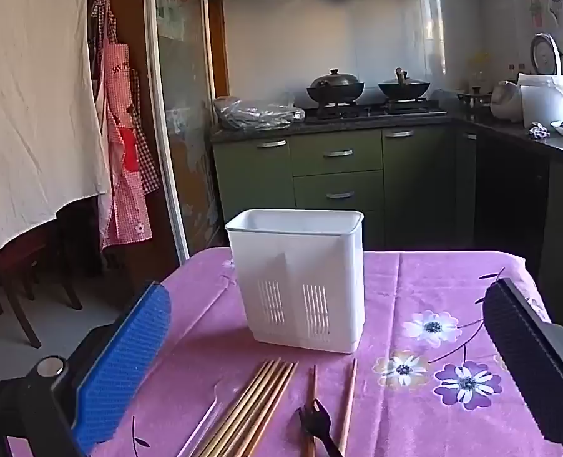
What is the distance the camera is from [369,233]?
2064 millimetres

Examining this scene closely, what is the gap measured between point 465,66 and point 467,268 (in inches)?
84.67

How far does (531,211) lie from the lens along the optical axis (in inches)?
44.19

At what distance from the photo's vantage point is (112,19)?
1.25m

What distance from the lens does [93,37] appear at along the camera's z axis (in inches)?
49.08

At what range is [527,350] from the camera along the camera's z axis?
3.05 inches

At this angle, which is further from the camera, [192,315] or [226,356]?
[192,315]

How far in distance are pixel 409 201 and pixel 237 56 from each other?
1.39 meters

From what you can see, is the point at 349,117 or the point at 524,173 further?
the point at 349,117

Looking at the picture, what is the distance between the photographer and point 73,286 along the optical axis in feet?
7.06

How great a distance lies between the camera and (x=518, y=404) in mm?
296

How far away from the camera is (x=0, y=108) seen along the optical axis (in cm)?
86.3

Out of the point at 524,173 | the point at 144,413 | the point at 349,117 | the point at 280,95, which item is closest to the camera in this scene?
the point at 144,413

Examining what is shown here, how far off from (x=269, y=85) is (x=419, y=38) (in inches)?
40.28

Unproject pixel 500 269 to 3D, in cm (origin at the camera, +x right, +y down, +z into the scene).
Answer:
(34.1, 7.3, 53.4)

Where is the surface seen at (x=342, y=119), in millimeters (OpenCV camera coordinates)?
(316, -565, 1922)

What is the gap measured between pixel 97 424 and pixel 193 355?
16.00 inches

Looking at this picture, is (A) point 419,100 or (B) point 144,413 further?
(A) point 419,100

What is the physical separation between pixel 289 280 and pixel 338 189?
63.48 inches

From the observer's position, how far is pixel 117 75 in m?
1.28

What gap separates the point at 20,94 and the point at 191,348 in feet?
3.27

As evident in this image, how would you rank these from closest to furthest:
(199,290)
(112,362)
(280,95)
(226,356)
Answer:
(112,362)
(226,356)
(199,290)
(280,95)

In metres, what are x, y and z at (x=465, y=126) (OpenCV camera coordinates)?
(0.872, -0.472, 1.636)
